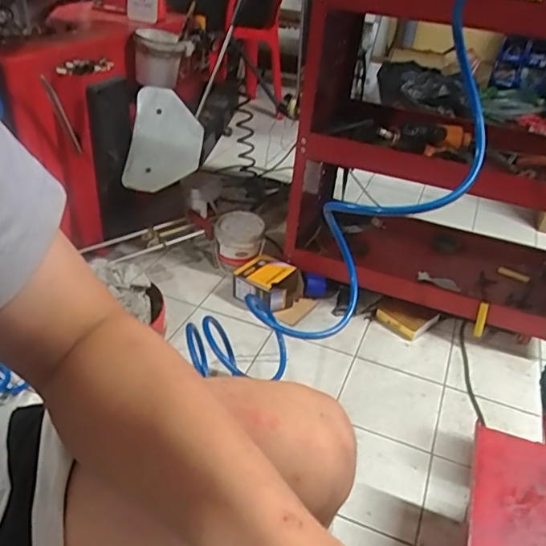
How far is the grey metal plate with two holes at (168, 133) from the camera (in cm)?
119.5
